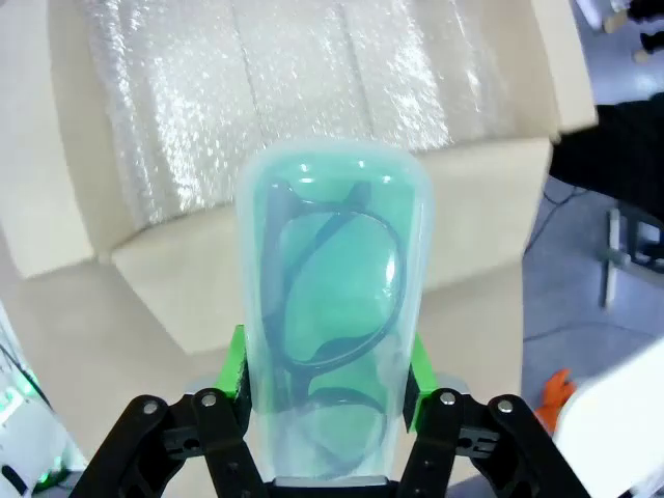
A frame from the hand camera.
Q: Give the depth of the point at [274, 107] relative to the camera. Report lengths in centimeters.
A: Its depth is about 31.1 centimeters.
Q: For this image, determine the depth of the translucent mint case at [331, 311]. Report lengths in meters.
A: About 0.117 meters.
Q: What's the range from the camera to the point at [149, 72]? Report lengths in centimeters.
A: Close to 27.4 centimeters.
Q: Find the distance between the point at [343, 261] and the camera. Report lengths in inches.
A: 4.5 inches.
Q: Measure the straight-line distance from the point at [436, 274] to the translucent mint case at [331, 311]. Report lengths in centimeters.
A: It's about 19.6 centimeters.
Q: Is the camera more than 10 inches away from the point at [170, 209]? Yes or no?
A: Yes.
